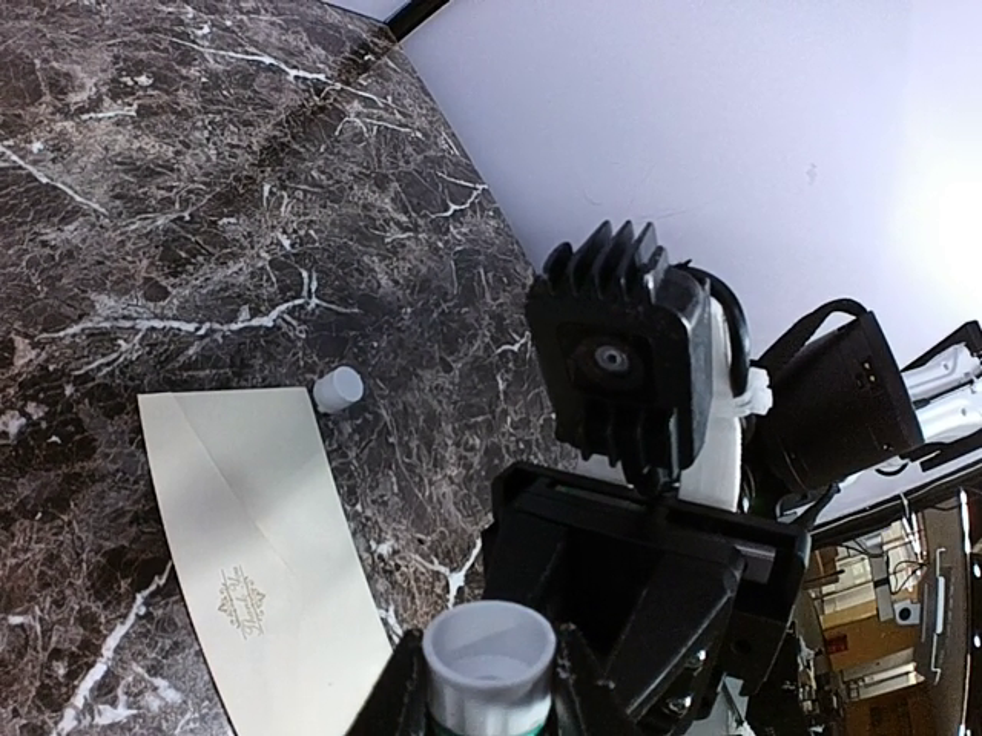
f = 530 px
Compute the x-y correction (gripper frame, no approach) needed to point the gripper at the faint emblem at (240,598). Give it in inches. left 4.7 inches, down 4.2 inches
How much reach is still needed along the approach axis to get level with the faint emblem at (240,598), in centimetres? 9.6 centimetres
